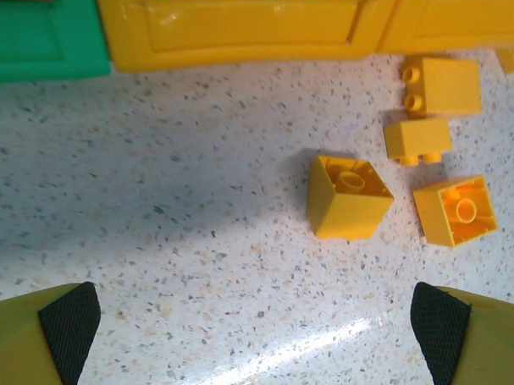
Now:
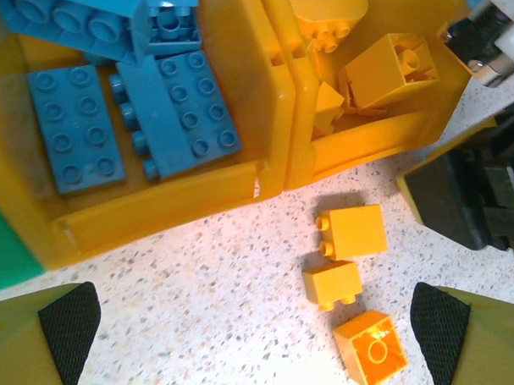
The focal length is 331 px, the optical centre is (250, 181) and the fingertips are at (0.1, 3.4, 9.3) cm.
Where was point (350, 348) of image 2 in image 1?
[437, 201]
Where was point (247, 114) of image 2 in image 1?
out of view
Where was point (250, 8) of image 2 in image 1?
out of view
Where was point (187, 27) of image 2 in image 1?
out of view
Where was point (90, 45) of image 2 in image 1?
out of view
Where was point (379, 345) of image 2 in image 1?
[468, 204]
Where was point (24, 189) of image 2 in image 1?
out of view
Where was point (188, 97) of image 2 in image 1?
out of view
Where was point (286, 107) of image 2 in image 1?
out of view
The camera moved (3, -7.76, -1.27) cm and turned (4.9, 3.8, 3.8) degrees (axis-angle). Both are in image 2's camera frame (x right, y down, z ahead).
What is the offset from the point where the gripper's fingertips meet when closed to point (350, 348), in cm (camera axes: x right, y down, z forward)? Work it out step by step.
Same point in image 1: (437, 201)
Lens distortion: small
Without the rotation = (437, 201) rotated by (-4.9, -3.8, -3.8) degrees = (412, 217)
Disparity in y = 217 − 348 = -131 px
Pixels from centre = 217 − 181 = 36 px
Depth = (focal length × move down − pixels from centre × move ahead) / disparity = (331 × (-7.76) − 36 × (-1.27)) / (-131) = (-2568.56 − (-45.72)) / (-131) = -2522.84 / (-131) = 19.3 cm
Right of the camera = (x − centre x) × depth / focal length = (350 − 250) × 19.3 / 331 = 5.8 cm
Down from the camera = (y − centre y) × depth / focal length = (348 − 181) × 19.3 / 331 = 9.7 cm
From the fingertips = (right, down, depth) − fingertips = (5.8, 9.7, 19.3) − (0.1, 3.4, 9.3) = (5.7, 6.3, 10.0) cm
Between the fingers? no
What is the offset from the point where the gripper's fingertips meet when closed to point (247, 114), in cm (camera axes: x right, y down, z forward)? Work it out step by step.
Same point in image 1: out of view, so can't triangulate
Depth ≈ 16.6 cm
Right of the camera = (x − centre x) × depth / focal length = (247 − 250) × 16.6 / 331 = -0.2 cm
Down from the camera = (y − centre y) × depth / focal length = (114 − 181) × 16.6 / 331 = -3.4 cm
From the fingertips = (right, down, depth) − fingertips = (-0.2, -3.4, 16.6) − (0.1, 3.4, 9.3) = (-0.3, -6.8, 7.3) cm
Between the fingers? no
